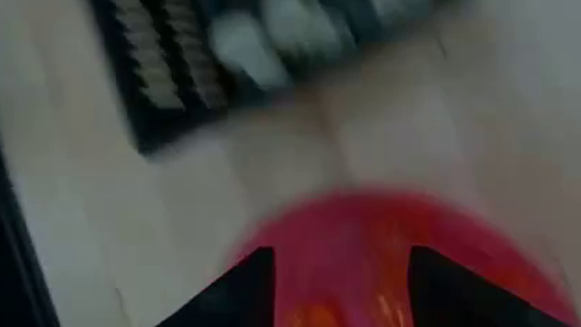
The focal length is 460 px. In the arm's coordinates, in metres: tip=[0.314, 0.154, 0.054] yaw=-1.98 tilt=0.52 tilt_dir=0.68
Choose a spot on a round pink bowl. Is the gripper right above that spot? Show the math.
Round pink bowl: pixel (391, 252)
Spot straight below the gripper: (400, 220)
Offset right in the picture ~ -0.001 m
Offset up in the picture ~ -0.010 m
Picture right, in the arm's axes = (cos(yaw), sin(yaw)) = (cos(-1.98), sin(-1.98)) = (-0.398, -0.917)
Picture up, in the arm's axes = (-sin(yaw), cos(yaw)) = (0.917, -0.398)
Move = offset right * picture right + offset up * picture up = -0.001 * (-0.398, -0.917) + (-0.010) * (0.917, -0.398) = (-0.009, 0.005) m
Goal = tip + move = (0.314, 0.154) + (-0.009, 0.005) = (0.305, 0.159) m
Distance to move = sqrt((-0.009)**2 + 0.005**2) = 0.010 m
Lined up (within 0.02 m)? 0.010 < 0.02, so yes
